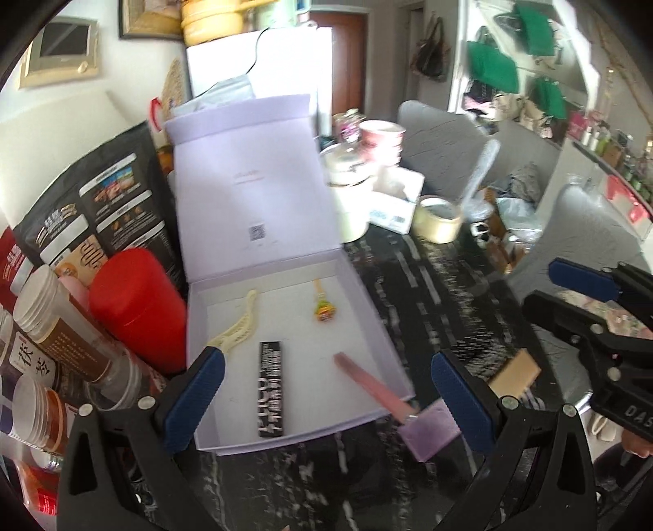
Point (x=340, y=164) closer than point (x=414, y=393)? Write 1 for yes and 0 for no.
0
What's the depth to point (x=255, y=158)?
32.7 cm.
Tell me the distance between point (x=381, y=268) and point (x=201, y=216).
29.2 cm.
